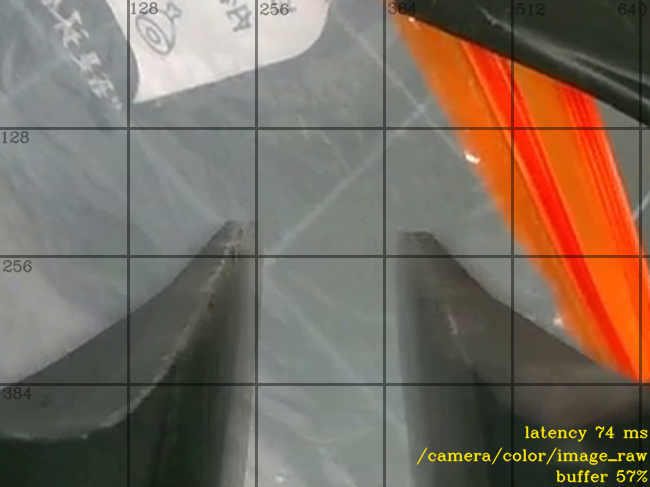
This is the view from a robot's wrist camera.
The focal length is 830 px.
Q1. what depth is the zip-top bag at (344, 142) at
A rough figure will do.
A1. 34 cm

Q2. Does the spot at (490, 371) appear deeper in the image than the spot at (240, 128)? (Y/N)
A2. N

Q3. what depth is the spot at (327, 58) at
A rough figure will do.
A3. 35 cm

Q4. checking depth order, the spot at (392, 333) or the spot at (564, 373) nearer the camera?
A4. the spot at (564, 373)

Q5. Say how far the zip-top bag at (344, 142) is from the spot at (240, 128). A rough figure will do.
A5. 4 cm

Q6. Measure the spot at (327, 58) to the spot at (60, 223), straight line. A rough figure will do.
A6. 13 cm

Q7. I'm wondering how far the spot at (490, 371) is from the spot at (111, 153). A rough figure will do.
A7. 25 cm

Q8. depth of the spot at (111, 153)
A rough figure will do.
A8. 31 cm

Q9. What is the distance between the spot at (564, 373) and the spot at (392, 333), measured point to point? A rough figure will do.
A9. 26 cm

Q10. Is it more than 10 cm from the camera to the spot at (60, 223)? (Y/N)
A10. Y

